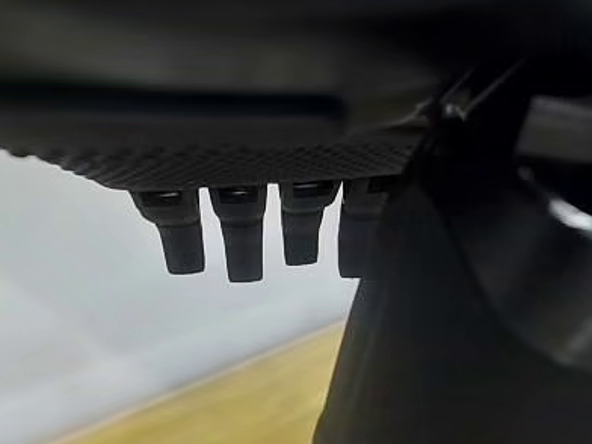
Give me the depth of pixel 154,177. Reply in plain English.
Looks like 3.4 inches.
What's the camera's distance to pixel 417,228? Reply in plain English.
Roughly 2.5 inches from the viewpoint.
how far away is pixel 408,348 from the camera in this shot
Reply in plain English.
2.6 inches.
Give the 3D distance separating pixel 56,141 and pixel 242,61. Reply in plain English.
Estimated: 1.3 inches.
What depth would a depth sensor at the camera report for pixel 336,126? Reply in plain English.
Around 2.7 inches.
